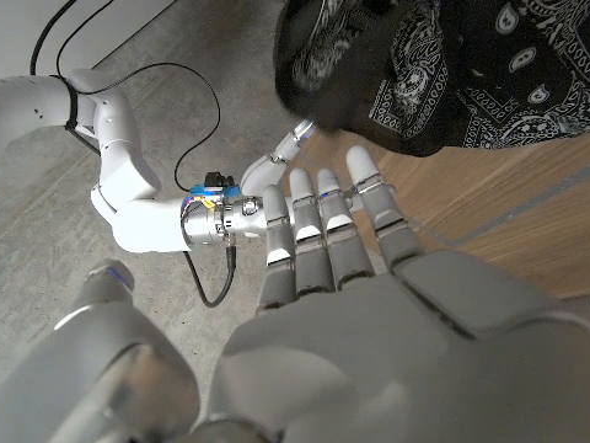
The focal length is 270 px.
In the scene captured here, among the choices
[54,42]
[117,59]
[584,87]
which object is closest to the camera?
[584,87]

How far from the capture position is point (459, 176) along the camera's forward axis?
0.571m

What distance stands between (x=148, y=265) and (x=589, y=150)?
0.922 metres

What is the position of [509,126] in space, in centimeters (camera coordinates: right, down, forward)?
(31.9, -13.0, 44.0)

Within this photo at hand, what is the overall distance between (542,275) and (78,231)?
116.0 cm

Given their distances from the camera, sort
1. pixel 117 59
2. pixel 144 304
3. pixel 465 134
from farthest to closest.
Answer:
pixel 117 59
pixel 144 304
pixel 465 134

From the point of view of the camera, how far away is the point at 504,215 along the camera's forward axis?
0.591 m

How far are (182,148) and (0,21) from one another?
1.807 feet

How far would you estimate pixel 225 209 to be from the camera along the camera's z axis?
357mm

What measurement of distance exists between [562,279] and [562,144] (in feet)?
1.123

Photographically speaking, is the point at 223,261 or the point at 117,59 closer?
the point at 223,261

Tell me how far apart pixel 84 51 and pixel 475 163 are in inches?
47.21

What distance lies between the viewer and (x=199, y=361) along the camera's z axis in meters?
0.695

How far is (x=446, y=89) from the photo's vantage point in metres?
0.390

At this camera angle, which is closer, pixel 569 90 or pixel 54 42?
pixel 569 90

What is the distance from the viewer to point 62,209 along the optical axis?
0.720 m

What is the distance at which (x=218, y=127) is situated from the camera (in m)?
1.000

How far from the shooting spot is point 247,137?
101.8 cm

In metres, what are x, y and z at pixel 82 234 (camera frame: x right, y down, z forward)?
(-0.591, 0.033, 0.715)

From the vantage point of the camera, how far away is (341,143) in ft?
2.135

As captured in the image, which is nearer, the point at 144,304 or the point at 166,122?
the point at 144,304

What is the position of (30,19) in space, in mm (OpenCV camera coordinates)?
(-781, -546, 759)

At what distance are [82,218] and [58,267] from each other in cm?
13.5
